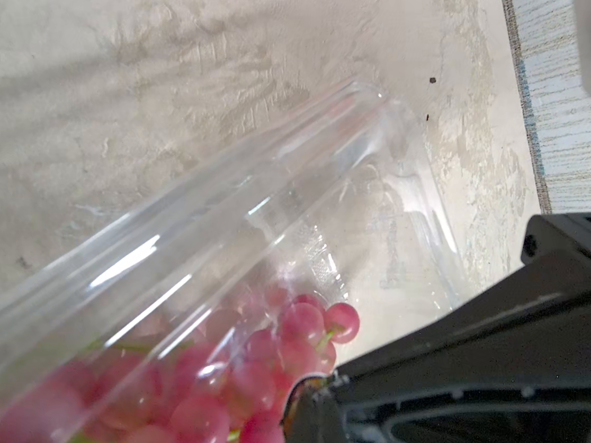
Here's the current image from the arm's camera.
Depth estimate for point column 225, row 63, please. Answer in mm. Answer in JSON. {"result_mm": 161}
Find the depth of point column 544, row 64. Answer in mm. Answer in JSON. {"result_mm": 440}
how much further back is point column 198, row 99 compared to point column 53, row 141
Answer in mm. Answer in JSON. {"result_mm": 32}
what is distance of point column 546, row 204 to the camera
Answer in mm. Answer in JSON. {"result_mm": 496}
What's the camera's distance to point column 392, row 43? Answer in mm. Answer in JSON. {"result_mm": 245}
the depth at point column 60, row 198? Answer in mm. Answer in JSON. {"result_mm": 122}
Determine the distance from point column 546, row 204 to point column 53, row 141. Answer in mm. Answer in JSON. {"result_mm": 583}
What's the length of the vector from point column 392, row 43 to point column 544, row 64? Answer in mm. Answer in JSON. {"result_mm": 331}
